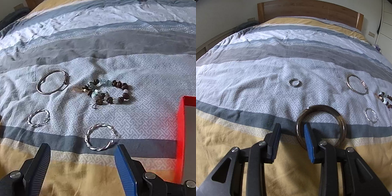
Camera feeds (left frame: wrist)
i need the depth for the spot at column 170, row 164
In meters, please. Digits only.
0.138
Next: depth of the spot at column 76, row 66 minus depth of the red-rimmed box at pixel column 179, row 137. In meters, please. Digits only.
0.162
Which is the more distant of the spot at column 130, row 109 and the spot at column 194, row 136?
spot at column 130, row 109
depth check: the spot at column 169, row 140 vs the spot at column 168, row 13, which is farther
spot at column 168, row 13
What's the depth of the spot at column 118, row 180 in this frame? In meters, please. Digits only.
0.141
